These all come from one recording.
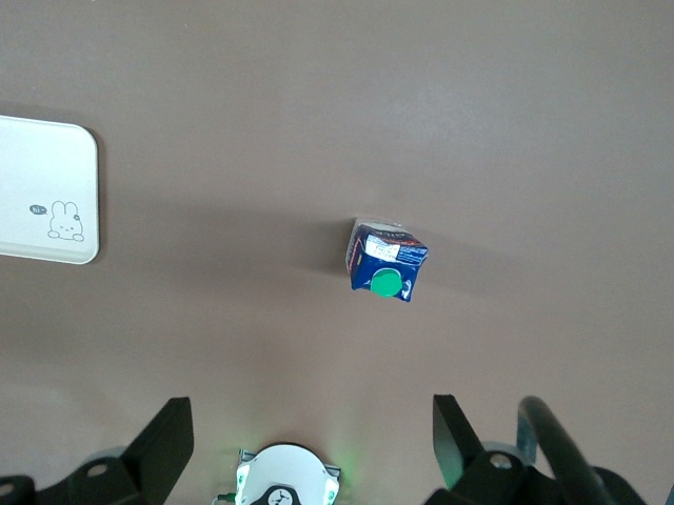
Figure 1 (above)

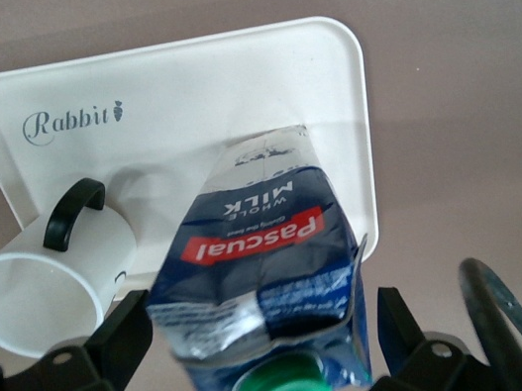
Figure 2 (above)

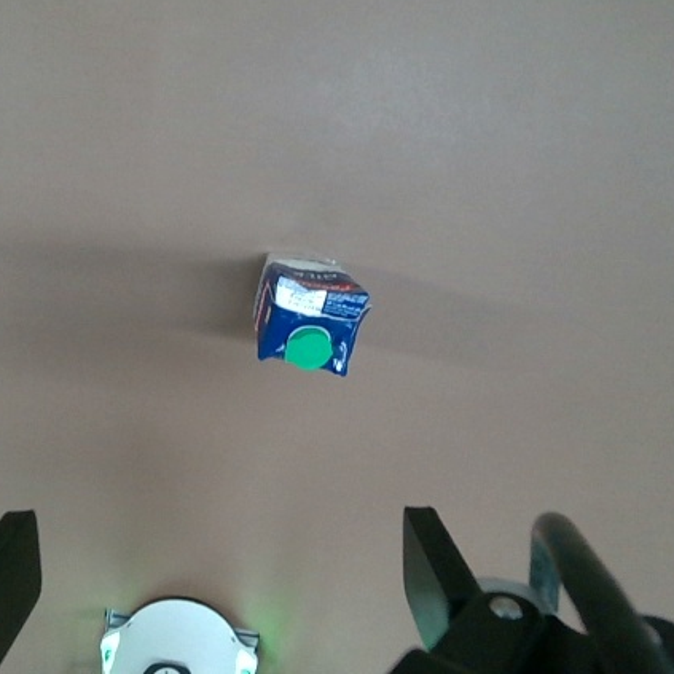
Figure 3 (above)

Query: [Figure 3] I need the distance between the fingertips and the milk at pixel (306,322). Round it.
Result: 29 cm
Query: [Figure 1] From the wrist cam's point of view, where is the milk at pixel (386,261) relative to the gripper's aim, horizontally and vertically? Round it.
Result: 6 cm right, then 2 cm up
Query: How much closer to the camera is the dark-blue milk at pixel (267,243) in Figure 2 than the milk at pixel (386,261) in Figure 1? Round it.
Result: 30 cm
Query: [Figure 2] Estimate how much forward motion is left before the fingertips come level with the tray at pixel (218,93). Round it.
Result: 14 cm
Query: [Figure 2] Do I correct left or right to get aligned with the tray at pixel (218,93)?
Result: left
